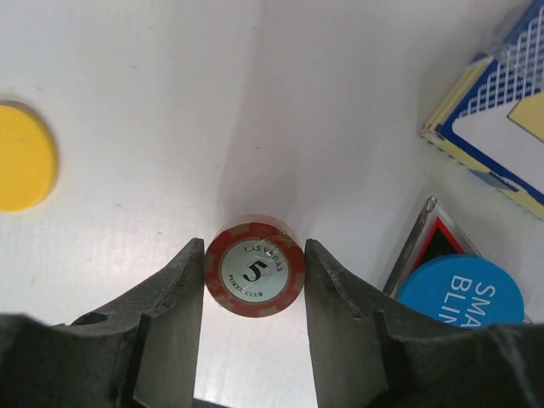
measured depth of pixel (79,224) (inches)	7
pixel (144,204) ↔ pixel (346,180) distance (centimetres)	9
